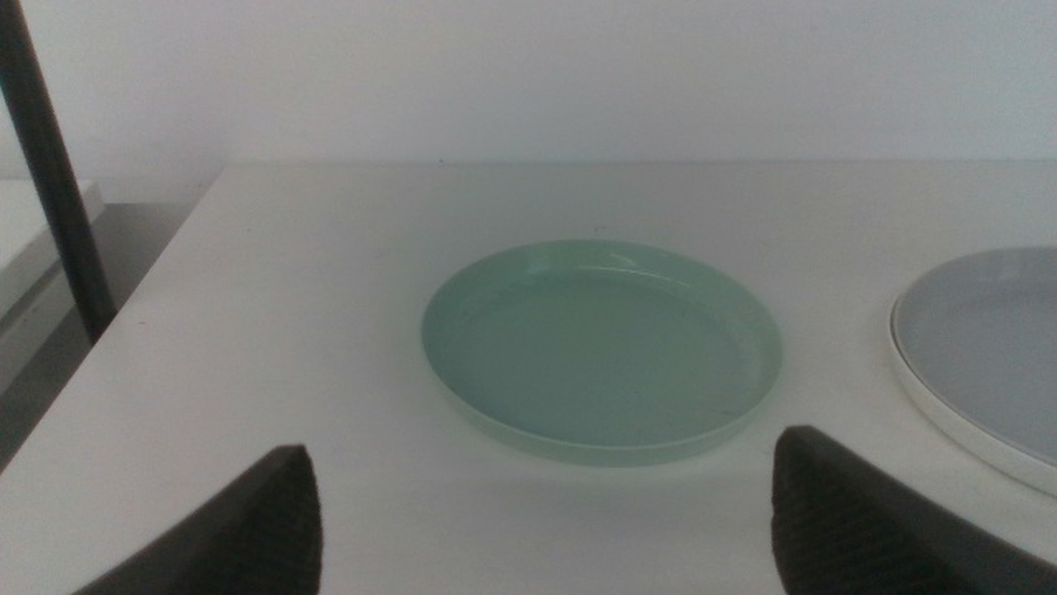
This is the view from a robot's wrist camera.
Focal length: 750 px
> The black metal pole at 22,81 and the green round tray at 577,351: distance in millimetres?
Roughly 301 millimeters.
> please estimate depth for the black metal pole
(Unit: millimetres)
Roughly 355 millimeters.
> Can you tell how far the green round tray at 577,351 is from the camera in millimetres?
Roughly 406 millimeters.
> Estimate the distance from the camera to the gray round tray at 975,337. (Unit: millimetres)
Roughly 421 millimeters.
